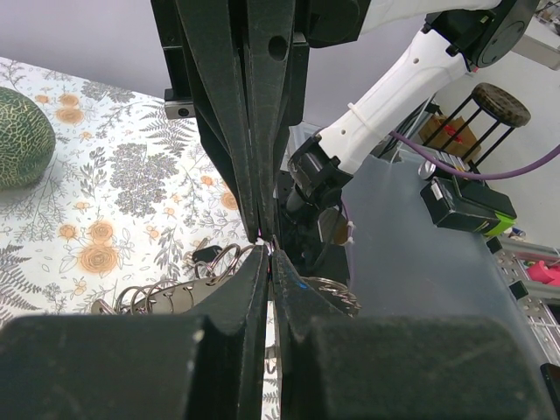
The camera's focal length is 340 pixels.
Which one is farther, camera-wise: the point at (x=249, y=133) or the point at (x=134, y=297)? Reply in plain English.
It's the point at (x=134, y=297).

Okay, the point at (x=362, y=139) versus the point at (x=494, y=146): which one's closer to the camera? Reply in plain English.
the point at (x=362, y=139)

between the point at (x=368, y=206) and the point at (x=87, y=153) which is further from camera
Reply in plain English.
It's the point at (x=368, y=206).

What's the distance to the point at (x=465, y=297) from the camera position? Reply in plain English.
It's 62.4 cm away.

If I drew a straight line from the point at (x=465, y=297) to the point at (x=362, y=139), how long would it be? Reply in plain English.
38.3 cm

